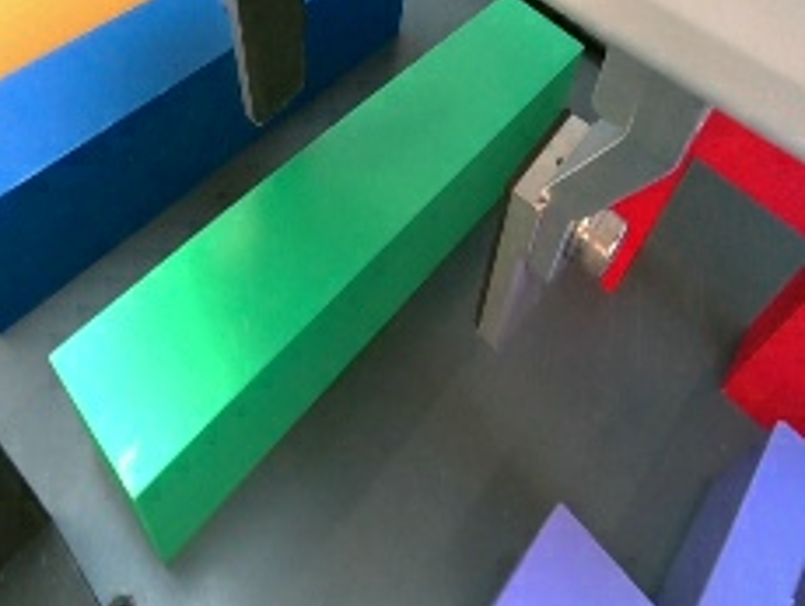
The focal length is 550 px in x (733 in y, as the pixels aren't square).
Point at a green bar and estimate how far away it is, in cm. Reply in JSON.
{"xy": [194, 376], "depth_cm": 13.2}
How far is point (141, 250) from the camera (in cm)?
19.4
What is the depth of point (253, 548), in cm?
15.1
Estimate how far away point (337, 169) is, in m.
0.168
